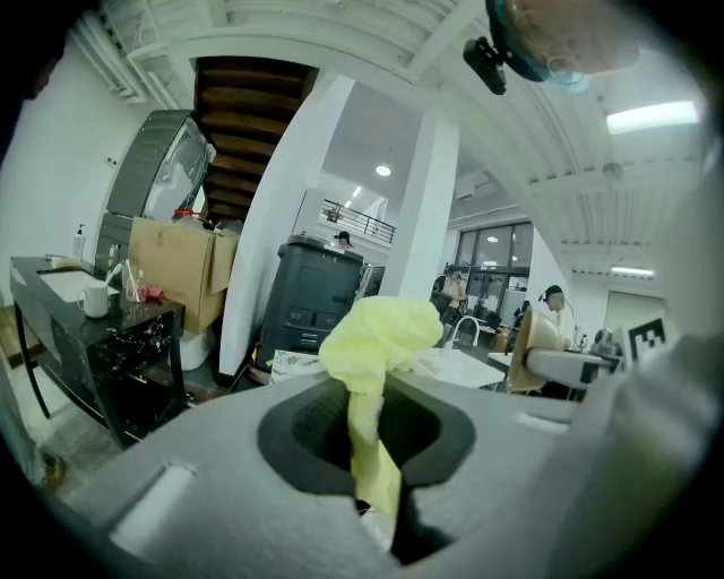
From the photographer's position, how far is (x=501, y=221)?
4.402m

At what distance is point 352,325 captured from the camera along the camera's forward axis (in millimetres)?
97

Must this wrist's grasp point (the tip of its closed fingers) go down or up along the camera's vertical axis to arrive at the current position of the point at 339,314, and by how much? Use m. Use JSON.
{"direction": "down", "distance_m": 0.144}

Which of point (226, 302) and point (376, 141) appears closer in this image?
point (226, 302)

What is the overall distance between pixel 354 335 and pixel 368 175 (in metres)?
5.901

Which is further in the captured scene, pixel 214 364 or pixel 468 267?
pixel 468 267

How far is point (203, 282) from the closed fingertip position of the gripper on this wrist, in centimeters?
81.9

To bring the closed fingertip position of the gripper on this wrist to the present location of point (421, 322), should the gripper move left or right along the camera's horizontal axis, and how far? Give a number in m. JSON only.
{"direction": "right", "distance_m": 0.029}

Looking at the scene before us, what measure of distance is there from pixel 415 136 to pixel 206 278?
16.197 feet

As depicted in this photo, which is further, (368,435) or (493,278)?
(493,278)

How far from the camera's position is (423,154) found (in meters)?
0.924

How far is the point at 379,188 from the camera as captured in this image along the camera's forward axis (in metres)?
5.181

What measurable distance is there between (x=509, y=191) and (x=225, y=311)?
2.868 metres

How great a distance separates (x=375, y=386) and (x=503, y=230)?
6.892 metres

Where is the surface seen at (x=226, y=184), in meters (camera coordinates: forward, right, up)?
(1.753, -1.819, 1.368)

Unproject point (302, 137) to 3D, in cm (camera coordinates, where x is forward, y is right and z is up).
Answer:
(83.2, -36.5, 92.5)

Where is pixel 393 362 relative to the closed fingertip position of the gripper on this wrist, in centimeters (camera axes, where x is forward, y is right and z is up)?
(-1.5, 1.1, 0.8)

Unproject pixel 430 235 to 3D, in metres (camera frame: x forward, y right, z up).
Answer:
(0.870, 0.375, 0.272)

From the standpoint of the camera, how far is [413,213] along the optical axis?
2.974ft

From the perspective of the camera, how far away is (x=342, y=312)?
3.724ft

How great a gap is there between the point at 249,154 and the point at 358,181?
164.26 inches

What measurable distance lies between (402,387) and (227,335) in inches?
42.14

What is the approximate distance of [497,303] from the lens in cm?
467.8

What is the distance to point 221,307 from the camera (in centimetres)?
79.9

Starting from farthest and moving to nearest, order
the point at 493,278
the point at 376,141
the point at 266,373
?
the point at 493,278, the point at 376,141, the point at 266,373

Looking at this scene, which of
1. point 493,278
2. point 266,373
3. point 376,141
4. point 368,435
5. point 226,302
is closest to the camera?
point 368,435

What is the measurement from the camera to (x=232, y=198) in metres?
2.001
